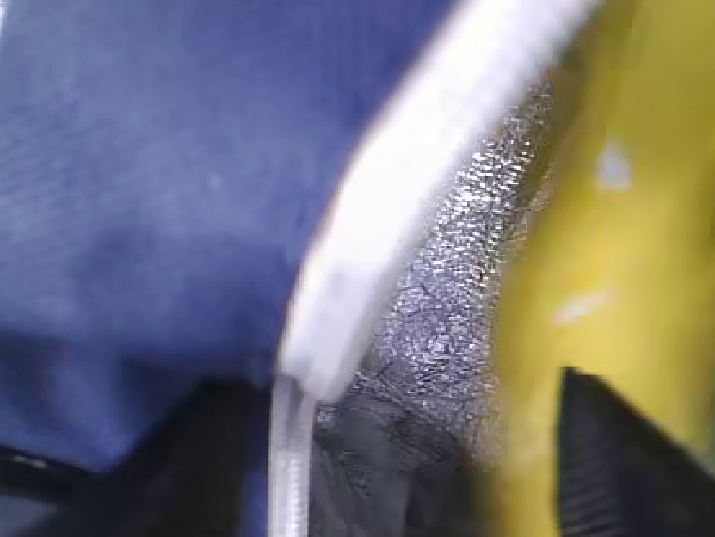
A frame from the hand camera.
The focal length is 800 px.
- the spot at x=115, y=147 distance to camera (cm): 9.0
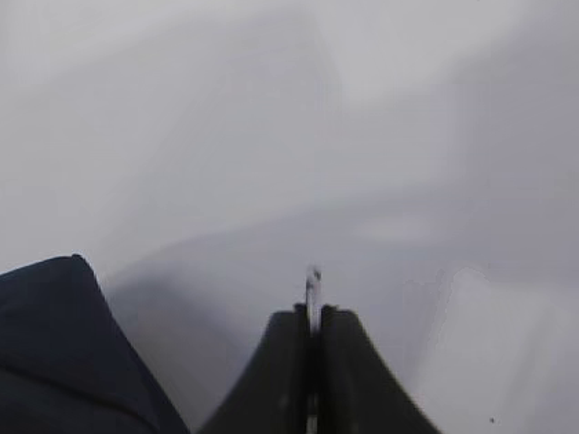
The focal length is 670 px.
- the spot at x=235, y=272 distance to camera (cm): 24.4
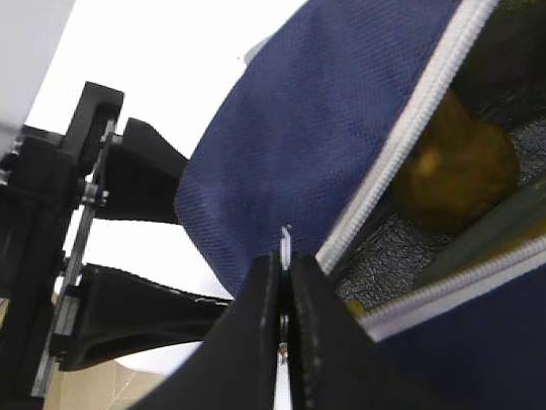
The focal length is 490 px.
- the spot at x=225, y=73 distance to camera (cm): 42.2
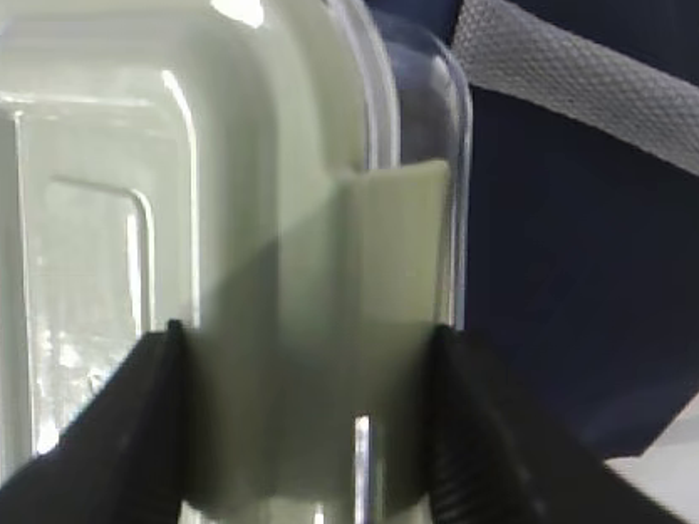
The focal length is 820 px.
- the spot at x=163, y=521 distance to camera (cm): 9.7
